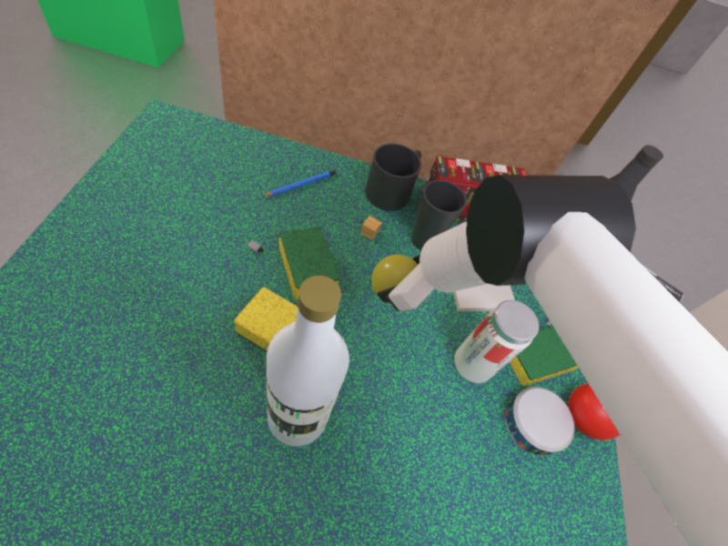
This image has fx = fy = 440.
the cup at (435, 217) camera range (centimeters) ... 66.4
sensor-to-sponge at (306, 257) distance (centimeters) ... 65.0
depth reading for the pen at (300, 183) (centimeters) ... 77.0
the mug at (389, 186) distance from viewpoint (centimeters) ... 73.3
